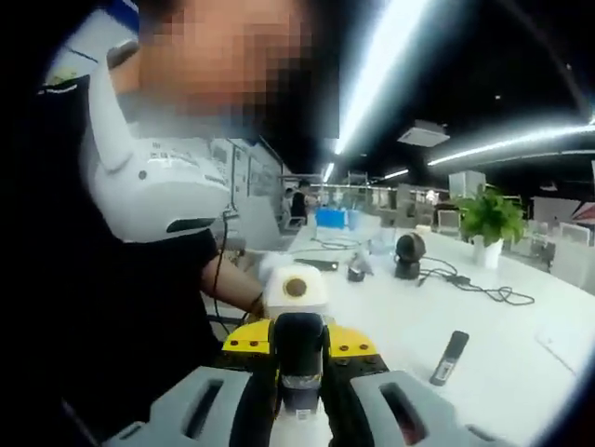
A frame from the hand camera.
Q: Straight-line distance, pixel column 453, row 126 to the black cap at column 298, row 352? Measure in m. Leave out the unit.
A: 4.19
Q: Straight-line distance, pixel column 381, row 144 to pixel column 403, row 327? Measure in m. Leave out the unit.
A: 4.94
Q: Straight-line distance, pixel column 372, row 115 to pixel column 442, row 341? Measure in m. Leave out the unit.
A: 3.79
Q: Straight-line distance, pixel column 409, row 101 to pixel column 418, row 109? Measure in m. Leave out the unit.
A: 0.29
